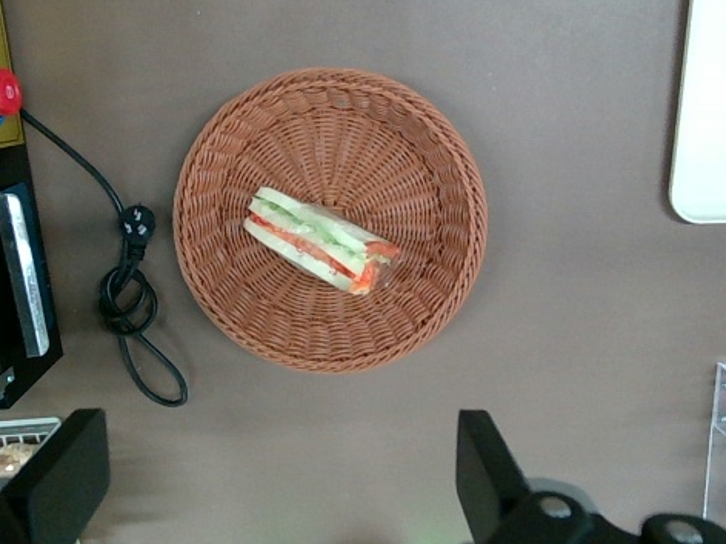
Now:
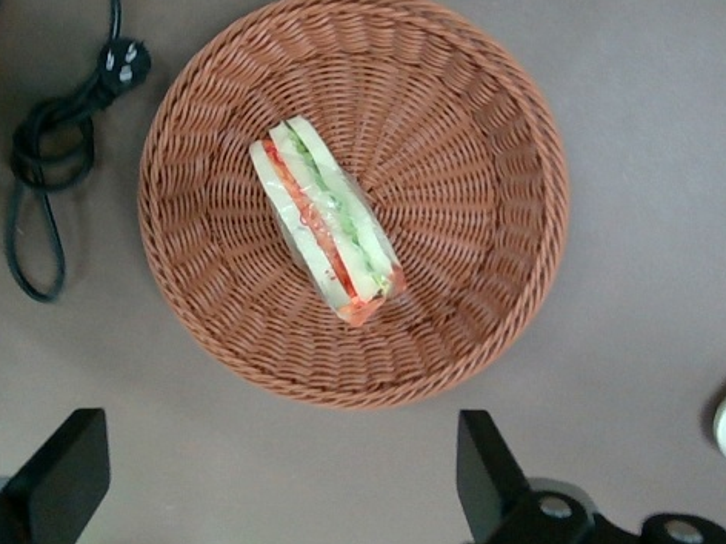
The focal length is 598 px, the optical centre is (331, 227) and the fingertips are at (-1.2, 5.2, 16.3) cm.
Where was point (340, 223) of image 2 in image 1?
[321, 237]
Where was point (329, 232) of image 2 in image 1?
[318, 247]
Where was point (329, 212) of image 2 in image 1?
[311, 235]
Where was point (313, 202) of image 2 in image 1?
[298, 235]
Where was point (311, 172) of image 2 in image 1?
[287, 218]
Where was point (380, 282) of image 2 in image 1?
[364, 257]
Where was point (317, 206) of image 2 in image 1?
[302, 236]
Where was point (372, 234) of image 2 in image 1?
[343, 232]
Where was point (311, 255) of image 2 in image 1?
[316, 268]
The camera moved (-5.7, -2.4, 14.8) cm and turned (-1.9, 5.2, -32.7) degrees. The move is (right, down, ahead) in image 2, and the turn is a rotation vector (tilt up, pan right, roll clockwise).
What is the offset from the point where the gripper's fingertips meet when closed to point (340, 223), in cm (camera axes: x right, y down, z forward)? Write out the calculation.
Match in image 1: (321, 237)
Lens distortion: small
With the camera's turn undone = (321, 237) rotated by (1.9, -5.2, 32.7) degrees = (271, 196)
Shift in x = 271 - 340 = -69 px
Pixels from centre = 271 - 331 = -60 px
Depth = (focal length × move right - pixels from centre × move ahead) / shift = (598 × (-5.7) - (-60) × 14.8) / (-69) = (-3408.6 - (-888)) / (-69) = -2520.6 / (-69) = 36.5 cm
Right of the camera = (x - centre x) × depth / focal length = (340 - 331) × 36.5 / 598 = 0.5 cm
Down from the camera = (y - centre y) × depth / focal length = (223 - 227) × 36.5 / 598 = -0.2 cm
From the fingertips = (right, down, depth) - fingertips = (0.5, -0.2, 36.5) - (-1.2, 5.2, 16.3) = (1.7, -5.4, 20.2) cm
Between the fingers? no
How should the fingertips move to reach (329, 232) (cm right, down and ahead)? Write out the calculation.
Match in image 1: (318, 247)
Lens distortion: small
With the camera's turn undone = (318, 247) rotated by (1.9, -5.2, 32.7) degrees = (263, 203)
Shift in x = 263 - 329 = -66 px
Pixels from centre = 263 - 331 = -68 px
Depth = (focal length × move right - pixels from centre × move ahead) / shift = (598 × (-5.7) - (-68) × 14.8) / (-66) = (-3408.6 - (-1006.4)) / (-66) = -2402.2 / (-66) = 36.4 cm
Right of the camera = (x - centre x) × depth / focal length = (329 - 331) × 36.4 / 598 = -0.1 cm
Down from the camera = (y - centre y) × depth / focal length = (232 - 227) × 36.4 / 598 = 0.3 cm
From the fingertips = (right, down, depth) - fingertips = (-0.1, 0.3, 36.4) - (-1.2, 5.2, 16.3) = (1.1, -4.9, 20.1) cm
Between the fingers? no
